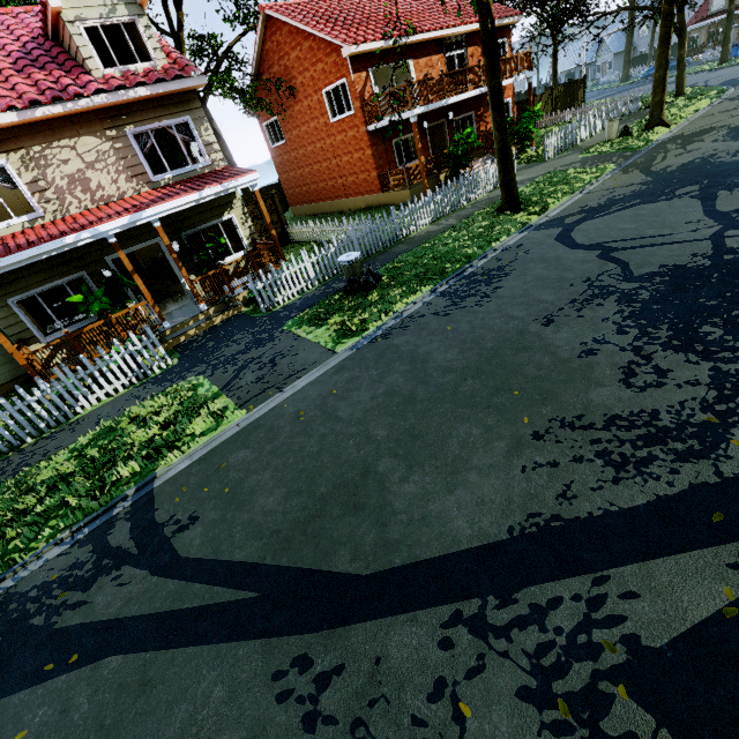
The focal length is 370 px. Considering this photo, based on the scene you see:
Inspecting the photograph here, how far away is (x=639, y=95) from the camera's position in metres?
23.4

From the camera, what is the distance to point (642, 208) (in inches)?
394

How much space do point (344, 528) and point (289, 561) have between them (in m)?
0.70

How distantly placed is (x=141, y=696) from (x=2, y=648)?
2.29m

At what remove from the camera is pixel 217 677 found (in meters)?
3.38

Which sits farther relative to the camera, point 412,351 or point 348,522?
point 412,351

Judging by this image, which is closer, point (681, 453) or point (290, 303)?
point (681, 453)

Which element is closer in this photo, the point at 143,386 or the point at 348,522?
the point at 348,522

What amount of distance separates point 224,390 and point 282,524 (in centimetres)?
412

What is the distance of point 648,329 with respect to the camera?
5742 millimetres

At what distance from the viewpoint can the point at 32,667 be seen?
156 inches

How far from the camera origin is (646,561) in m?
3.19

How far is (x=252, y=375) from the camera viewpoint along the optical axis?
811 cm

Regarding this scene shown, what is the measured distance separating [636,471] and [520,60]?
77.2 ft

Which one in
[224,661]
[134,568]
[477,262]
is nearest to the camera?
[224,661]

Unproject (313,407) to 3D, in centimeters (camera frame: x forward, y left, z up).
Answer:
(656, 99, -67)

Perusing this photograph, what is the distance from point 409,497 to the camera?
14.5ft

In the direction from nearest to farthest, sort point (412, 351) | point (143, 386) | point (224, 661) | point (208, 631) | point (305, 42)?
point (224, 661) → point (208, 631) → point (412, 351) → point (143, 386) → point (305, 42)

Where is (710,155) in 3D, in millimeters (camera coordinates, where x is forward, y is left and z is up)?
(12211, -11276, 7079)

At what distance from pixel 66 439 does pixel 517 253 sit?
11596mm

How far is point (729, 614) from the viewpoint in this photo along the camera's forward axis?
277 centimetres

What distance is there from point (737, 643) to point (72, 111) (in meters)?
15.4

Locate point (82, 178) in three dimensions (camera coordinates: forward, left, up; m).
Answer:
(10.46, 8.12, 5.41)
